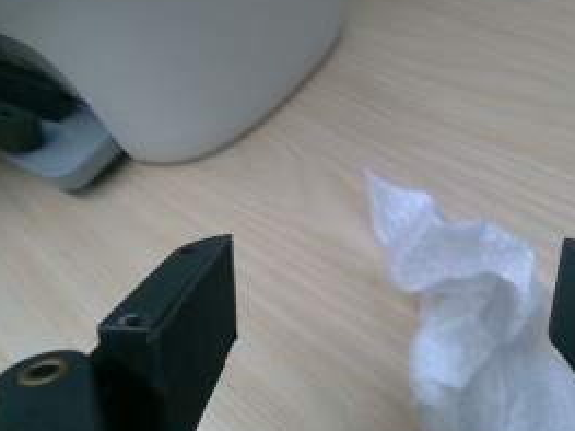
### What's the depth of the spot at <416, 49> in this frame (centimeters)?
Somewhere near 27.8 cm.

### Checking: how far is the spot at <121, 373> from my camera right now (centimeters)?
7.0 cm, roughly.

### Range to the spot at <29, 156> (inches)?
The camera is 9.7 in from the spot at <29, 156>.

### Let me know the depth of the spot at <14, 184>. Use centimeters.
27.3 cm or so.

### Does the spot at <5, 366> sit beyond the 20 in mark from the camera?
no

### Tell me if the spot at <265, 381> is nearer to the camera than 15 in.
yes

